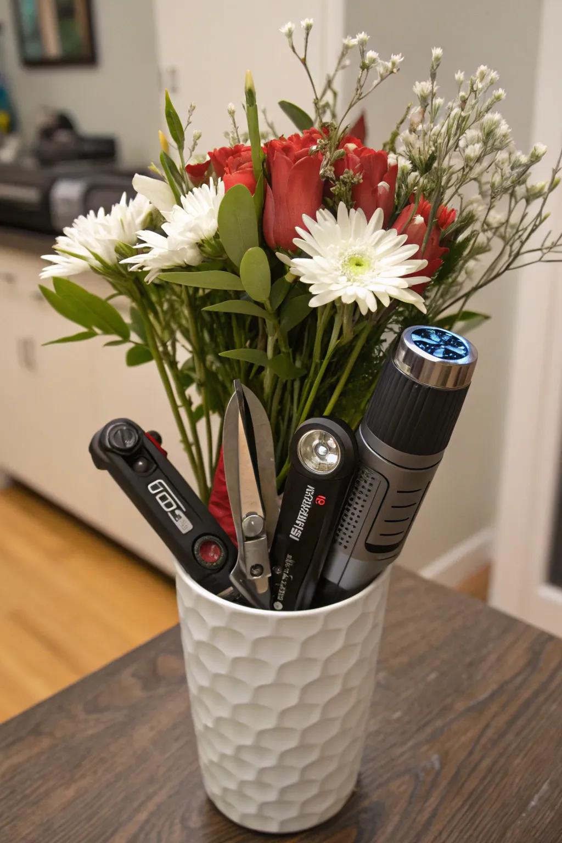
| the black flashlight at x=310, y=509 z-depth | 56 centimeters |
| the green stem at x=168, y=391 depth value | 63 centimeters |
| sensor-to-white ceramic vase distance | 59 centimeters |
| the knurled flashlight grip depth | 54 centimeters |
